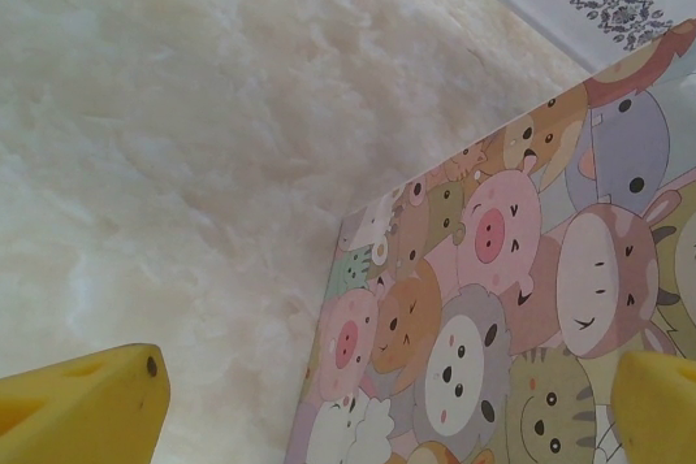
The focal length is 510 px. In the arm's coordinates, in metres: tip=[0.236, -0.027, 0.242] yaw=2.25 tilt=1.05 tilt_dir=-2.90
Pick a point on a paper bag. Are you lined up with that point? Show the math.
Paper bag: pixel (539, 300)
Going straight down, the gripper lands at: (121, 407)
Offset right in the image: about 0.104 m
Offset up in the image: about 0.036 m
Image right, in the arm's axes = (cos(yaw), sin(yaw)) = (cos(2.25), sin(2.25)) = (-0.628, 0.778)
Image up, in the arm's axes = (-sin(yaw), cos(yaw)) = (-0.778, -0.628)
Move = offset right * image right + offset up * image up = 0.104 * (-0.628, 0.778) + 0.036 * (-0.778, -0.628) = (-0.093, 0.058) m
New position = tip + move = (0.236, -0.027) + (-0.093, 0.058) = (0.143, 0.031) m
Length of the move = sqrt((-0.093)^2 + 0.058^2) = 0.110 m
Lined up (within 0.02 m)? 0.110 >= 0.02, so no
